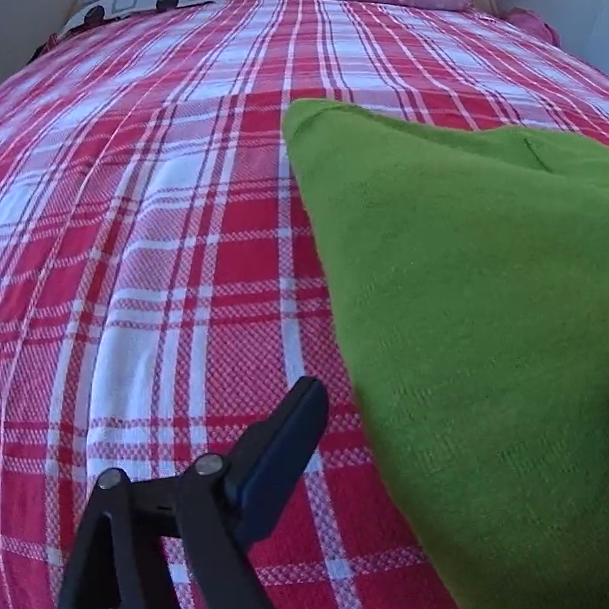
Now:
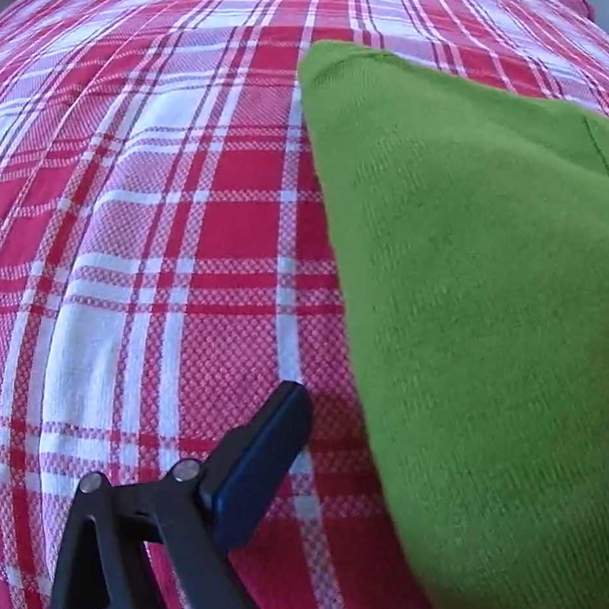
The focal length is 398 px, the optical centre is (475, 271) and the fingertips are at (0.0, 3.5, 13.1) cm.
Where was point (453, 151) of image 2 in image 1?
[424, 185]
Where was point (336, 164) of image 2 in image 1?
[322, 203]
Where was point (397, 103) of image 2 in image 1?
[368, 148]
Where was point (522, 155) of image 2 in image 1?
[487, 180]
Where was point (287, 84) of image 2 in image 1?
[274, 142]
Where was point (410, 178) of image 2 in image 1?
[387, 210]
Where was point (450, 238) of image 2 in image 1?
[427, 257]
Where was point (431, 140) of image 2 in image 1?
[402, 177]
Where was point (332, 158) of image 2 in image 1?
[317, 199]
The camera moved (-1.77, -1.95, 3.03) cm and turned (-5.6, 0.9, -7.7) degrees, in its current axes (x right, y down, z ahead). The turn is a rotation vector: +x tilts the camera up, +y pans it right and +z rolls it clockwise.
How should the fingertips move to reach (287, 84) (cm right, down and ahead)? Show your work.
Match in image 1: (274, 142)
Lens distortion: too large to triangulate
Depth by eye ≈ 20.7 cm
Right of the camera ≈ -11.6 cm
Down from the camera ≈ -11.6 cm
From the fingertips = (right, down, depth) - fingertips = (-11.6, -11.6, 20.7) - (0.0, 3.5, 13.1) = (-11.6, -15.1, 7.6) cm
Between the fingers? no
